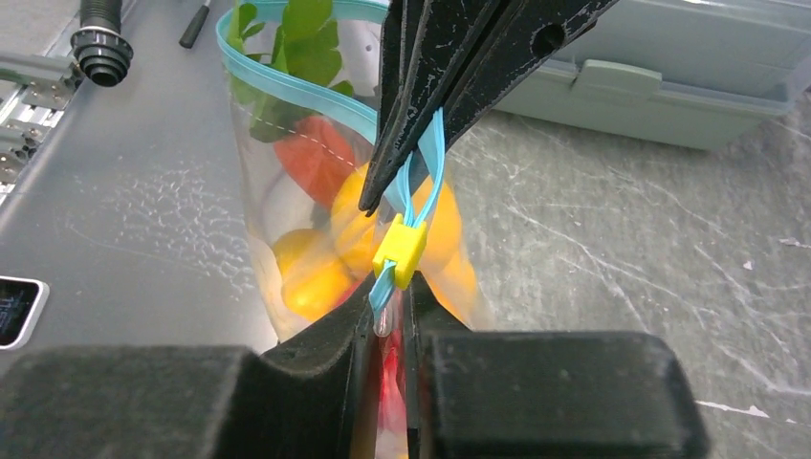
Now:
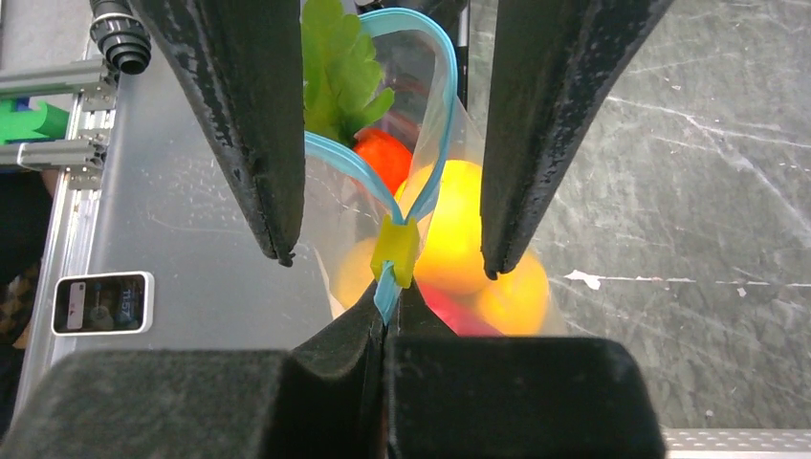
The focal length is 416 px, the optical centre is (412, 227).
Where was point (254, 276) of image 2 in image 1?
[175, 309]
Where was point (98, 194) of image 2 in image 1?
[7, 188]
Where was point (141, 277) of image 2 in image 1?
[34, 286]
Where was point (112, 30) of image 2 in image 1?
[97, 41]
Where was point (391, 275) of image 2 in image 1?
moved
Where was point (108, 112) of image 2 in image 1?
[53, 111]
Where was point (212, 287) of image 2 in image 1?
[121, 312]
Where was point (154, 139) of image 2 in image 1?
[101, 150]
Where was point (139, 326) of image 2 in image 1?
[12, 340]
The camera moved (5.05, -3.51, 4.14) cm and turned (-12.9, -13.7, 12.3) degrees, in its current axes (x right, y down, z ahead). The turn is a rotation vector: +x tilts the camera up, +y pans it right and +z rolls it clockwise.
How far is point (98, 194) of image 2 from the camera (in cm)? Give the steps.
Match in image 1: (7, 188)
Lens distortion: small
Without the rotation = (7, 188) rotated by (12.9, 13.7, -12.3) degrees = (152, 172)
Disparity in x = 152 - 98 = 54 px
Pixels from centre = 152 - 412 = -260 px
Depth = (focal length * move right - pixels from centre * move ahead) / disparity = (416 * 5.05 - (-260) * 4.14) / 54 = (2100.8 - (-1076.4)) / 54 = 3177.2 / 54 = 58.8 cm
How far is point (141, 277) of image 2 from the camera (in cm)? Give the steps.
Match in image 1: (34, 286)
Lens distortion: small
Without the rotation = (34, 286) rotated by (12.9, 13.7, -12.3) degrees = (199, 246)
Disparity in x = 199 - 141 = 58 px
Pixels from centre = 199 - 412 = -213 px
Depth = (focal length * move right - pixels from centre * move ahead) / disparity = (416 * 5.05 - (-213) * 4.14) / 58 = (2100.8 - (-881.82)) / 58 = 2982.62 / 58 = 51.4 cm
